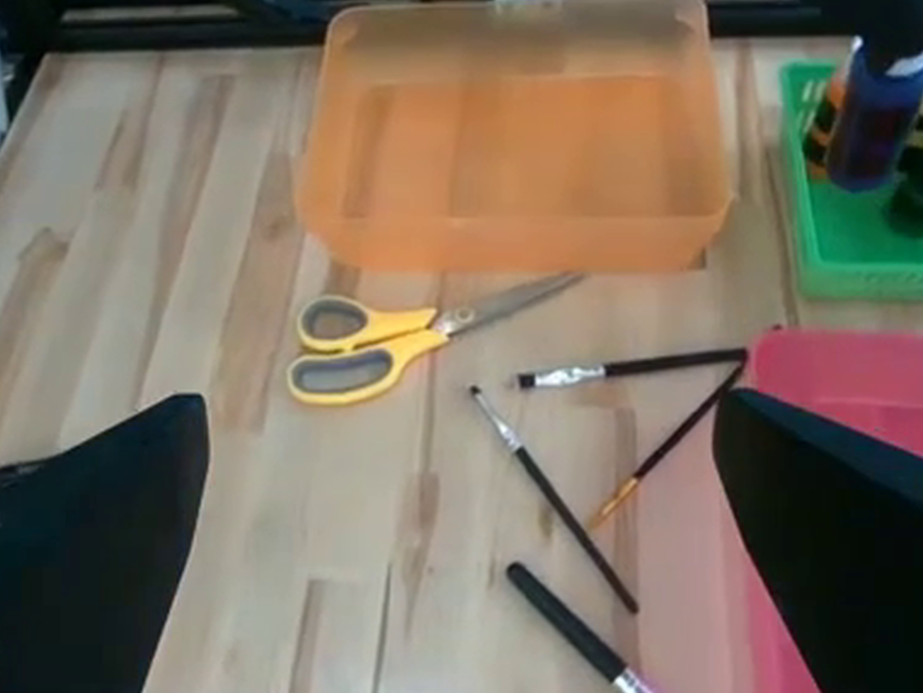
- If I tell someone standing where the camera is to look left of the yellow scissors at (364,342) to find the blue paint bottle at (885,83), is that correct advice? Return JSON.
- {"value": "no"}
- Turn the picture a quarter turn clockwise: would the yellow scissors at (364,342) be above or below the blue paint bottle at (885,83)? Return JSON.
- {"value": "above"}
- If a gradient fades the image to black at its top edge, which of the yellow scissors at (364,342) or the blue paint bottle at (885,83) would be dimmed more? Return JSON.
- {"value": "the blue paint bottle"}
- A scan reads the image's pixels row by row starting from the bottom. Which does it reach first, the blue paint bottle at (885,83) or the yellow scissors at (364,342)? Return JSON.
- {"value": "the yellow scissors"}
